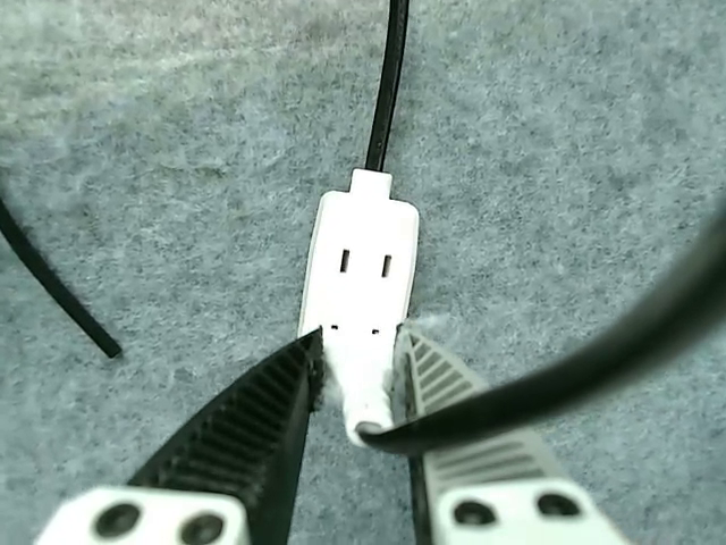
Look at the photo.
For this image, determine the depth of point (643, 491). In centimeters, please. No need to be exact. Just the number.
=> 20
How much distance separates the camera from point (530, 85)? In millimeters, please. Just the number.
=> 165
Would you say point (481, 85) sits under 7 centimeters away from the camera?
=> No
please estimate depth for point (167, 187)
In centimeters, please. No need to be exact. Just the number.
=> 15
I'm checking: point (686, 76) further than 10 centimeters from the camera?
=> Yes
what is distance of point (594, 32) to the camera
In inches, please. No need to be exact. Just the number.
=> 7
